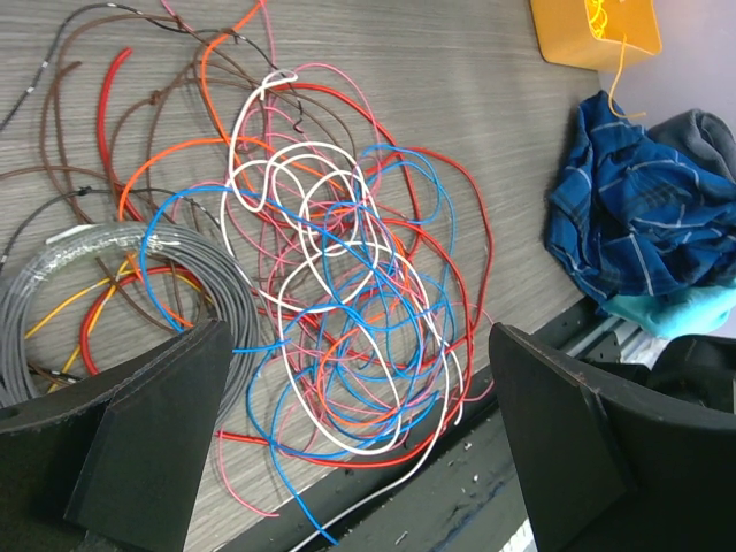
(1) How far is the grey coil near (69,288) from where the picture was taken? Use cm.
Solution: 21.1 cm.
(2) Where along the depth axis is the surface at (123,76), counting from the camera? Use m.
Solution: 0.236 m.
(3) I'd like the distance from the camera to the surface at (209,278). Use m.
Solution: 0.236 m.
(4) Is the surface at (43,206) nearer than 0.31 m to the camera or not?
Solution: Yes.
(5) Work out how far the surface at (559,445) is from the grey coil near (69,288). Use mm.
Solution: 217 mm.
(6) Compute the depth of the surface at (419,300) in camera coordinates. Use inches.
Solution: 13.8 in.
